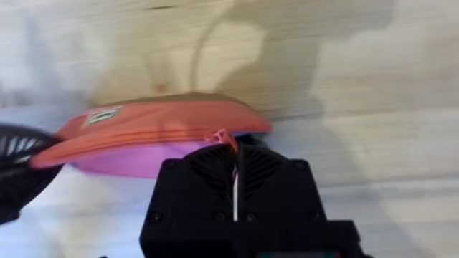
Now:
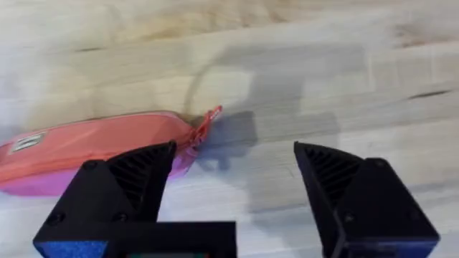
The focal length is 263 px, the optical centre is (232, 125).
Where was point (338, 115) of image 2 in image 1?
[429, 90]
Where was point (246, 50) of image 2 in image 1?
[335, 12]
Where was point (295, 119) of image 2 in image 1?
[380, 92]
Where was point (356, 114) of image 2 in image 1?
[450, 89]
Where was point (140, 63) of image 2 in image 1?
[214, 25]
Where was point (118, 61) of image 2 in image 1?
[190, 22]
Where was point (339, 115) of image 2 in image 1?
[431, 90]
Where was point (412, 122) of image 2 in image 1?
out of view
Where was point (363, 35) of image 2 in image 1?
out of view
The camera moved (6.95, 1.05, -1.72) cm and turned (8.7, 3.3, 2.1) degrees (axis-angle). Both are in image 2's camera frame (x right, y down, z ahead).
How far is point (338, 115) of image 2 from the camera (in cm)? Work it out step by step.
Match in image 1: (429, 90)
Lens distortion: small
Corrected for the turn = (429, 90) rotated by (-8.7, -3.3, -2.1) degrees = (404, 124)
Parallax in x = 404 - 338 = 66 px
Pixels from centre = 404 - 232 = 172 px
Depth = (focal length · move right - pixels from centre · move ahead) / parallax = (263 · 6.95 - 172 · (-1.72)) / 66 = (1827.85 - (-295.84)) / 66 = 2123.69 / 66 = 32.2 cm
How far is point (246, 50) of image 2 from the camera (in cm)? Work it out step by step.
Match in image 1: (335, 12)
Lens distortion: small
Corrected for the turn = (335, 12) rotated by (-8.7, -3.3, -2.1) degrees = (310, 55)
Parallax in x = 310 - 246 = 64 px
Pixels from centre = 310 - 232 = 78 px
Depth = (focal length · move right - pixels from centre · move ahead) / parallax = (263 · 6.95 - 78 · (-1.72)) / 64 = (1827.85 - (-134.16)) / 64 = 1962.01 / 64 = 30.7 cm
